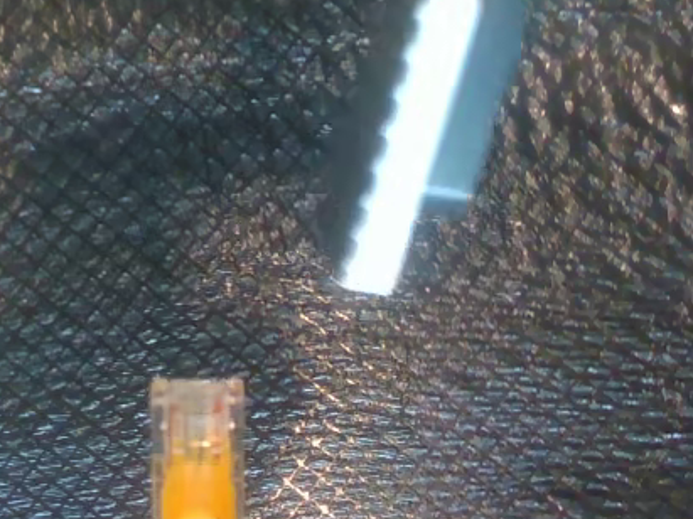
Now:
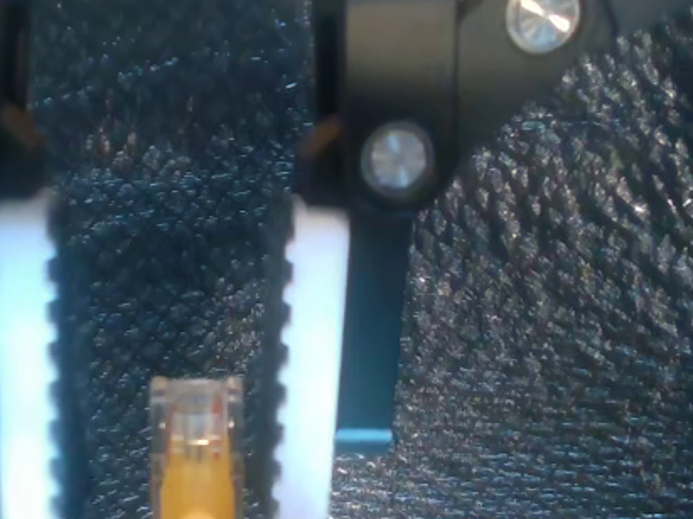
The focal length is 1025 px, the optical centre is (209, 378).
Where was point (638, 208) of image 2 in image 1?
[676, 109]
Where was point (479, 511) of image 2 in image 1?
[492, 427]
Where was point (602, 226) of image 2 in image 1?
[637, 128]
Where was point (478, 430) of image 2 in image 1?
[494, 342]
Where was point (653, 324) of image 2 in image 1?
[684, 235]
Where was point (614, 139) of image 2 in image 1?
[655, 33]
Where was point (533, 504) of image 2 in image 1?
[548, 421]
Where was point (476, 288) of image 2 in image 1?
[500, 192]
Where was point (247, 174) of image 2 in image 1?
[260, 60]
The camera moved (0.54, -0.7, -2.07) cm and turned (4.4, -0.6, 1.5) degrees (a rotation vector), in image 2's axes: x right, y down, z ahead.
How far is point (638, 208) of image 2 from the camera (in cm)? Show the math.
In image 1: (676, 109)
Lens distortion: small
With the camera's turn undone = (676, 109) rotated by (-4.4, 0.6, -1.5) degrees = (675, 179)
Parallax in x = 675 - 638 = 37 px
Pixels from centre = 675 - 209 = 466 px
Depth = (focal length * move right - pixels from centre * move ahead) / parallax = (1025 * 0.54 - 466 * (-2.07)) / 37 = (553.5 - (-964.62)) / 37 = 1518.12 / 37 = 41.0 cm
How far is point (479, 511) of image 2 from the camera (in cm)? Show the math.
In image 1: (492, 427)
Lens distortion: small
With the camera's turn undone = (492, 427) rotated by (-4.4, 0.6, -1.5) degrees = (508, 499)
Parallax in x = 508 - 479 = 29 px
Pixels from centre = 508 - 209 = 299 px
Depth = (focal length * move right - pixels from centre * move ahead) / parallax = (1025 * 0.54 - 299 * (-2.07)) / 29 = (553.5 - (-618.93)) / 29 = 1172.43 / 29 = 40.4 cm
